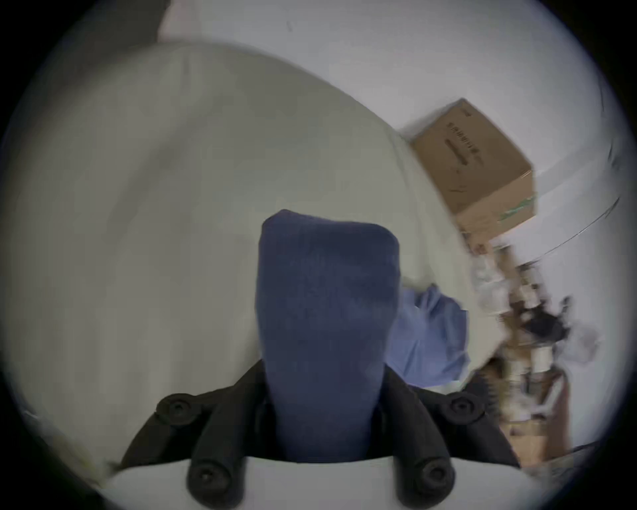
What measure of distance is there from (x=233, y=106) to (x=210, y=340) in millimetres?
364

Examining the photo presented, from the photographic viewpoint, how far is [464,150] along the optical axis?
668 millimetres

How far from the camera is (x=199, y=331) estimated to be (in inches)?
5.08

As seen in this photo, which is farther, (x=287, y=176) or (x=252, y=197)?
(x=287, y=176)

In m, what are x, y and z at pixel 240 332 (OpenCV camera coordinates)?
(-0.068, 0.066, 0.147)

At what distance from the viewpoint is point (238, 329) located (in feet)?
0.481

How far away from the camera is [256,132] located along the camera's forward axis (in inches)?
9.85

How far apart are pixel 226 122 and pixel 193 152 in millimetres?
92

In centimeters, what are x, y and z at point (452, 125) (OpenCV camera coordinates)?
(76.0, -74.3, 72.0)

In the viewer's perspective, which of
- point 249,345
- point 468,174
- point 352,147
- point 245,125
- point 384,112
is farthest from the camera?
point 384,112

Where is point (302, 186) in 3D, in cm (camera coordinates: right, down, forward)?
(-2.4, -9.8, 25.3)

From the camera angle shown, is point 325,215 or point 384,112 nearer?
point 325,215

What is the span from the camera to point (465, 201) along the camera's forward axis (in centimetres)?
66.6

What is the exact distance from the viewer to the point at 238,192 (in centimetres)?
19.6

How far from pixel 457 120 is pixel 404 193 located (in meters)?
0.856

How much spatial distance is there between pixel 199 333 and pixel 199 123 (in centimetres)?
28.0

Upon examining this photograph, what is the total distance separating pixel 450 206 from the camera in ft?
2.408

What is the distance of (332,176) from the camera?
30.1 cm

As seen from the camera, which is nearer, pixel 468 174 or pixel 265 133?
pixel 265 133

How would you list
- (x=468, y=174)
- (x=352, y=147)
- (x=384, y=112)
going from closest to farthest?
(x=352, y=147), (x=468, y=174), (x=384, y=112)

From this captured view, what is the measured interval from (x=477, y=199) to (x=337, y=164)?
72.7cm

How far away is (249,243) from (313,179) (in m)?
0.150

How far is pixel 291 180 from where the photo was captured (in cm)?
24.7
